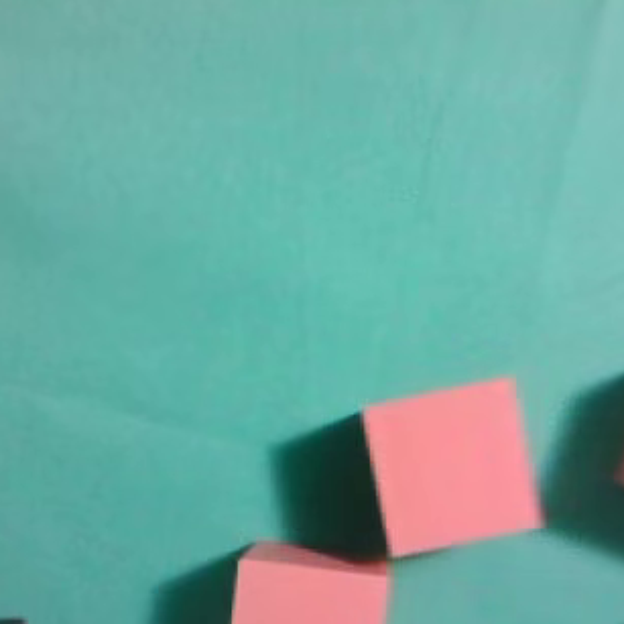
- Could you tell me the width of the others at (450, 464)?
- 0.032 meters
